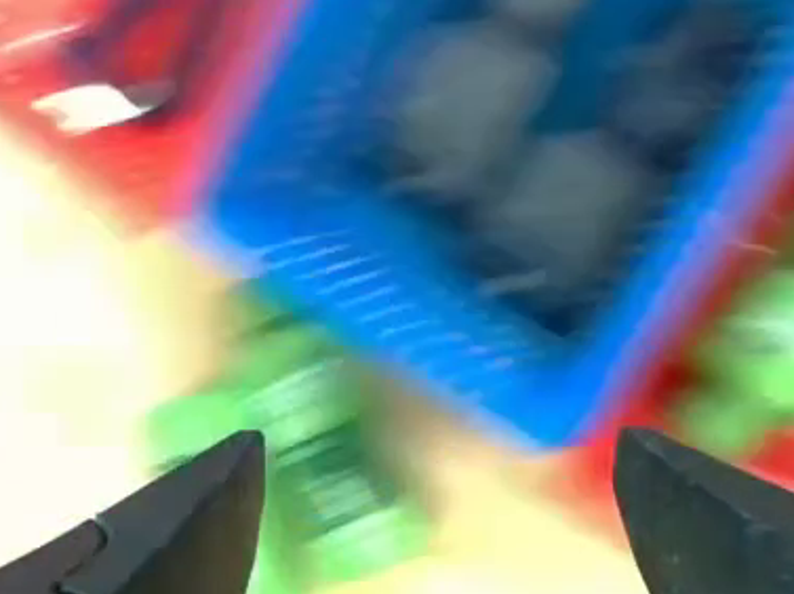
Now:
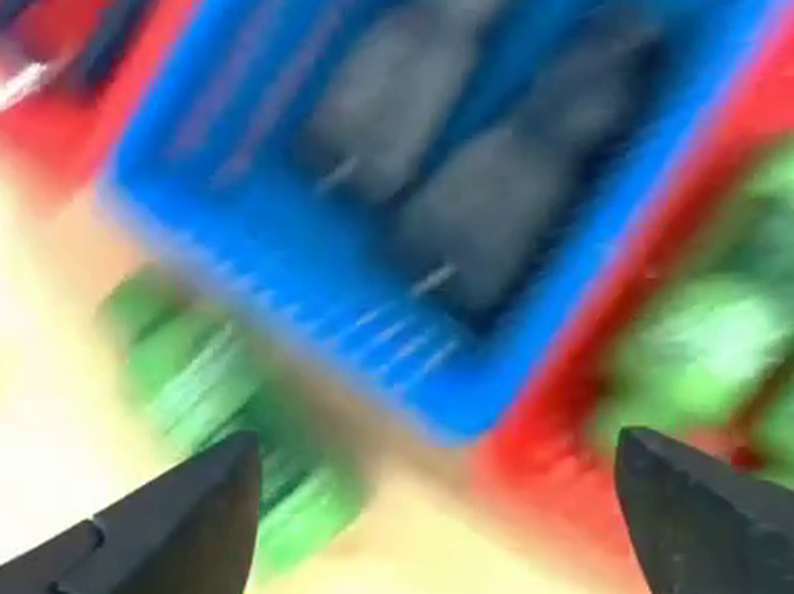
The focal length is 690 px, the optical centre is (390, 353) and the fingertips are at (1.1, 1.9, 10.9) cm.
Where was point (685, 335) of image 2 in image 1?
[776, 326]
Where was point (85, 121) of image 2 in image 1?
[167, 143]
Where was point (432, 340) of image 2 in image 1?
[511, 342]
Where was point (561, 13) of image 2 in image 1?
[644, 11]
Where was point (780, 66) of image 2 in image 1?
out of view
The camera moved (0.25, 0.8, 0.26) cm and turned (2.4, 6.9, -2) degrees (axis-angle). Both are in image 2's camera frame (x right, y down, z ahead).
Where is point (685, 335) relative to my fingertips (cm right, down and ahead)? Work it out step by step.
Match in image 1: (776, 326)
Lens distortion: small
Corrected for the turn = (776, 326) rotated by (-2.4, -6.9, 2) degrees = (673, 367)
Shift in y = 367 - 335 = 32 px
Pixels from centre = 367 - 353 = 14 px
Depth = (focal length · move down - pixels from centre · move ahead) / shift = (690 · 0.8 - 14 · 0.26) / 32 = (552 - 3.64) / 32 = 548.36 / 32 = 17.1 cm
Right of the camera = (x - centre x) · depth / focal length = (685 - 390) · 17.1 / 690 = 7.3 cm
Down from the camera = (y - centre y) · depth / focal length = (335 - 353) · 17.1 / 690 = -0.4 cm
From the fingertips = (right, down, depth) - fingertips = (7.3, -0.4, 17.1) - (1.1, 1.9, 10.9) = (6.2, -2.3, 6.2) cm
Is that point where the fingertips would close? no
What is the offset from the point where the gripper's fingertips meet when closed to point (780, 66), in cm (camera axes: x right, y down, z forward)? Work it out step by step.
Match in image 1: out of view, so can't triangulate
Depth ≈ 19.4 cm
Right of the camera ≈ 11.1 cm
Down from the camera ≈ -8.2 cm
From the fingertips = (right, down, depth) - fingertips = (11.1, -8.2, 19.4) - (1.1, 1.9, 10.9) = (10.0, -10.1, 8.5) cm
Is that point where the fingertips would close? no
